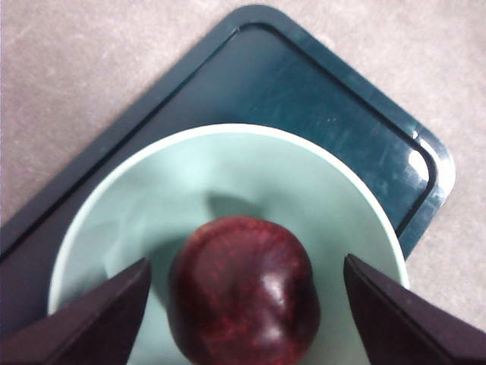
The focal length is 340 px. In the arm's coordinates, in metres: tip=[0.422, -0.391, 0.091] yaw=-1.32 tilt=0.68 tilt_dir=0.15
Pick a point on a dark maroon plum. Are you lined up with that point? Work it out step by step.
Dark maroon plum: pixel (243, 289)
Going straight down, the gripper lands at: (251, 265)
Gap right in the image ≈ -0.003 m
Gap up in the image ≈ -0.008 m
Image right, in the arm's axes = (cos(yaw), sin(yaw)) = (cos(-1.32), sin(-1.32)) = (0.248, -0.969)
Image up, in the arm's axes = (-sin(yaw), cos(yaw)) = (0.969, 0.248)
Move = gap right × image right + gap up × image up = -0.003 × (0.248, -0.969) + (-0.008) × (0.969, 0.248) = (-0.008, 0.001) m
New position = tip + move = (0.422, -0.391) + (-0.008, 0.001) = (0.414, -0.390) m
Distance to move = √((-0.008)² + 0.001²) = 0.008 m
Lined up (within 0.02 m)? 0.008 < 0.02, so yes
